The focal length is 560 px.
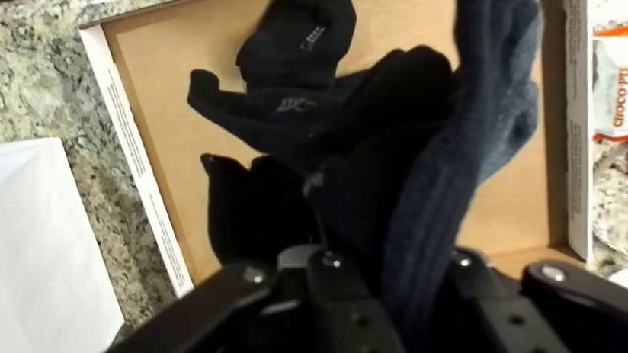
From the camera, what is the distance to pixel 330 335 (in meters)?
0.095

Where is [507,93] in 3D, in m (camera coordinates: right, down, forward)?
(0.040, -0.017, 0.120)

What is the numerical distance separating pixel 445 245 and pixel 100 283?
1.728 ft

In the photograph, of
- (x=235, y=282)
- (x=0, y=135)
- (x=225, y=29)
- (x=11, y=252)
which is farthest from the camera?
(x=0, y=135)

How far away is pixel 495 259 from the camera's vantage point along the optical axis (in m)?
0.582

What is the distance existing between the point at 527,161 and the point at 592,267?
145 mm

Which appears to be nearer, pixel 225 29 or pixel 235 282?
pixel 235 282

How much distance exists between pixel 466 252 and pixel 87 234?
49.9 cm

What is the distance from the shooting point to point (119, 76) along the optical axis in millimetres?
506

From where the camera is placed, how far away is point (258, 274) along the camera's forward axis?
0.395 ft

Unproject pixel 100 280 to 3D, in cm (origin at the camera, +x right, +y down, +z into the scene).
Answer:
(-22.7, 11.1, 57.7)

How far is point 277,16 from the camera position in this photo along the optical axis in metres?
0.467

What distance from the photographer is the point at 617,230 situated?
22.96 inches

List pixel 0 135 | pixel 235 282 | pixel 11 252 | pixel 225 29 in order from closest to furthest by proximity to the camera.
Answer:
pixel 235 282
pixel 11 252
pixel 225 29
pixel 0 135

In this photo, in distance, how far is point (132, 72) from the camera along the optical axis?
1.663 feet

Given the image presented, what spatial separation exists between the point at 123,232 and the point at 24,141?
135 millimetres

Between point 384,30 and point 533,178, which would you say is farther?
point 533,178

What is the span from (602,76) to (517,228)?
6.51 inches

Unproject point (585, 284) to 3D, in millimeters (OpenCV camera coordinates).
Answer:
(57, 23, 122)

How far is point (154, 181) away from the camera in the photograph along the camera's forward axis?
0.542 meters

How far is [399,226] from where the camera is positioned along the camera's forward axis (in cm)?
12.3

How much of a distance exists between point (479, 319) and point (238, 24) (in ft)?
1.411

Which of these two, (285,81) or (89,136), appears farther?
(89,136)
